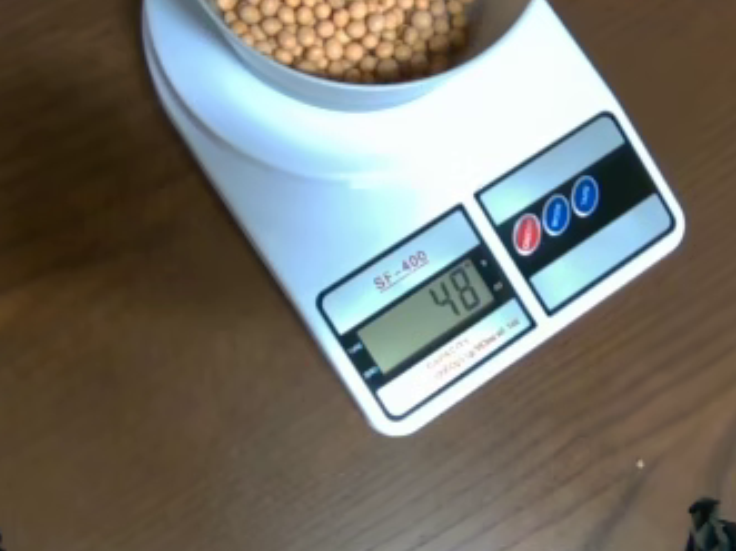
Of the surface at (170,421) and the surface at (330,98), which one is farther from the camera? Answer: the surface at (170,421)
Of the surface at (14,325) and the surface at (654,163), which one is farther from the camera? Answer: the surface at (654,163)
i need the depth for the surface at (299,125) Answer: about 0.255 metres
Let me know the depth of the surface at (390,7). Answer: about 0.261 metres
How far is the surface at (216,34) from where the picture was taken? Answer: about 0.253 metres
